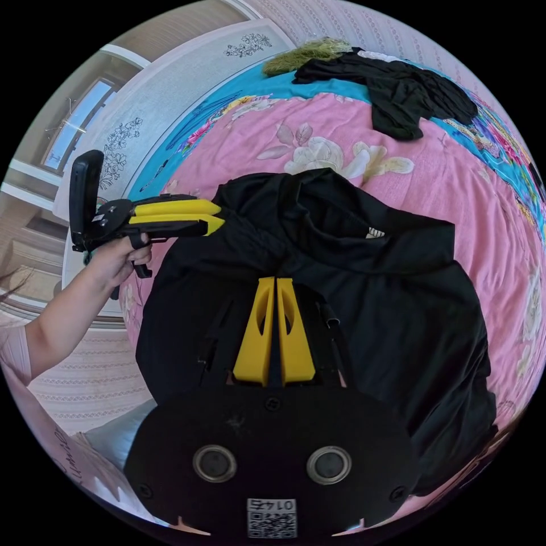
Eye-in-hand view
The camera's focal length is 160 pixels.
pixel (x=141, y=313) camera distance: 29.8 cm
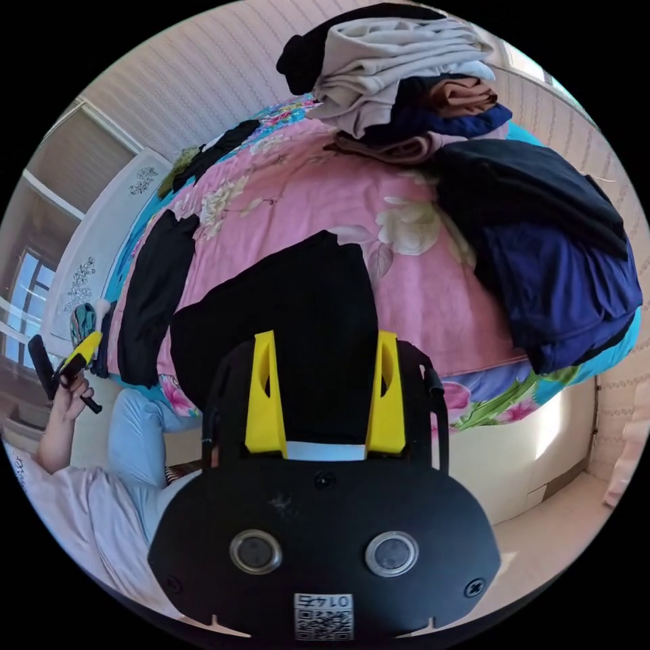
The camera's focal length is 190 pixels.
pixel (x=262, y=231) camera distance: 26.1 cm
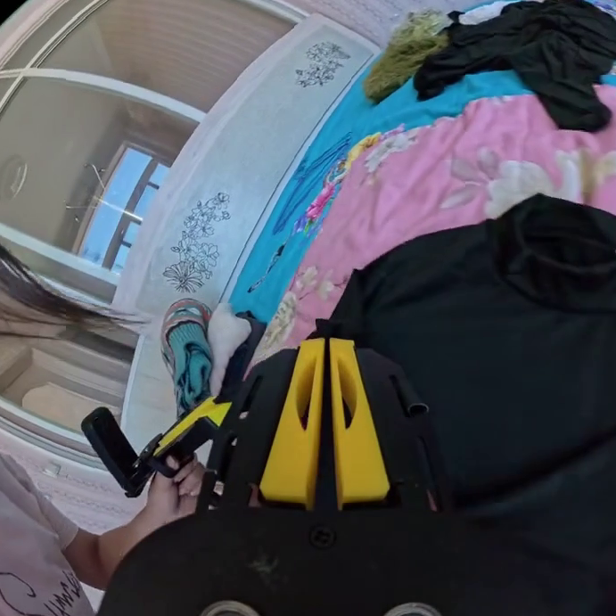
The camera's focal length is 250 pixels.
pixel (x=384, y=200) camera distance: 36.3 cm
